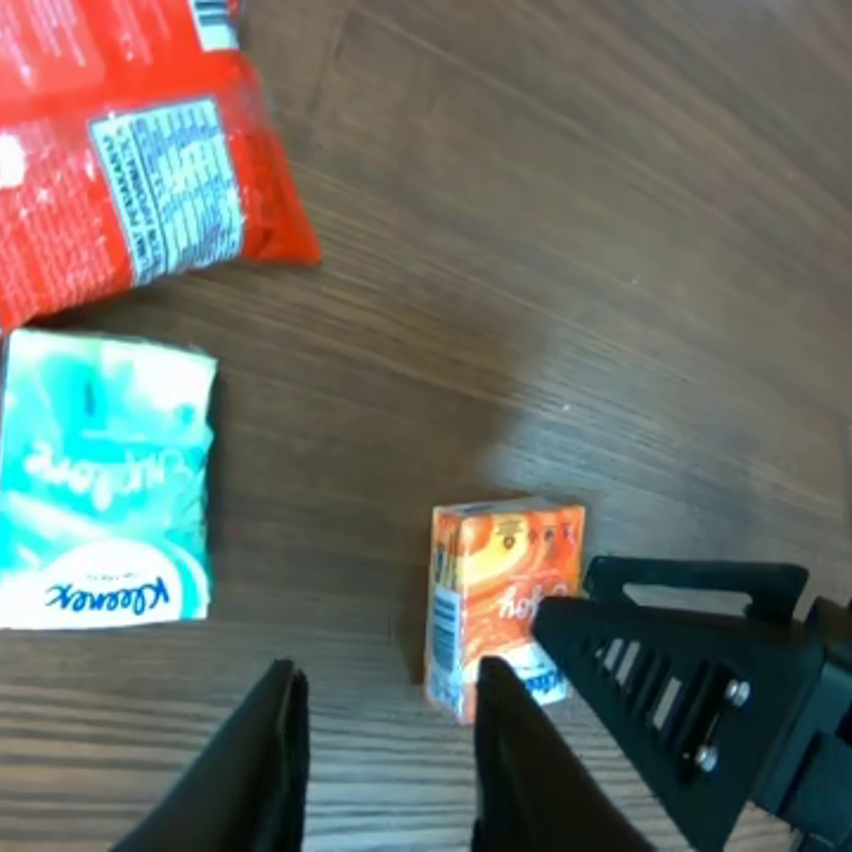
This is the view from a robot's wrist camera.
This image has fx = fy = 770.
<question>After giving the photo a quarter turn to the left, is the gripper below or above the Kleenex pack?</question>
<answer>above</answer>
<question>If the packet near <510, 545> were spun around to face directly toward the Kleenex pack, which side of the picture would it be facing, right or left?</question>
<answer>left</answer>
